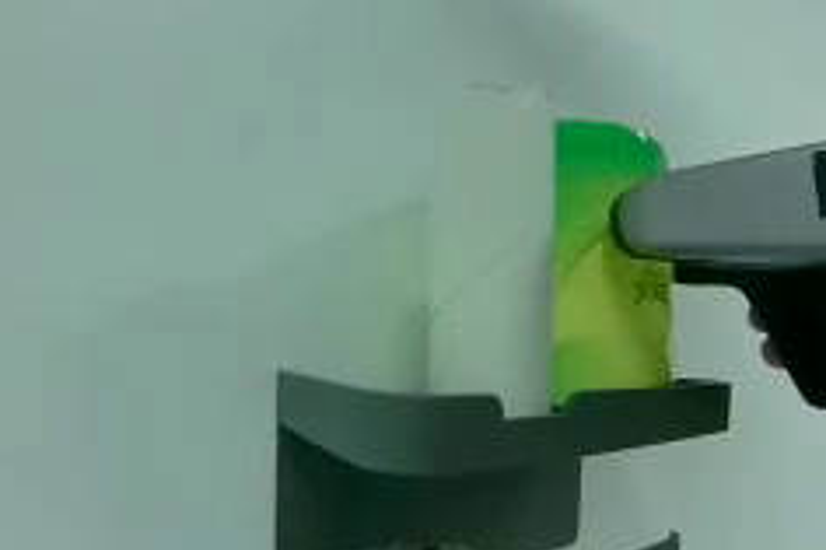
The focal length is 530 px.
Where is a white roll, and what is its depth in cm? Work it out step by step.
Location: (498, 166)
Edges: (428, 250), (550, 252)
Span in pixels = √((550 − 428)² + (252 − 250)²) = 122 px
True span ≈ 3.7 cm
Depth = focal length × true span / span in pixels = 530 × 3.7 / 122 = 16.1 cm
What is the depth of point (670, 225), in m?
0.15
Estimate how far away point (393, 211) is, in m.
0.23
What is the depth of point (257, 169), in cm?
20.4
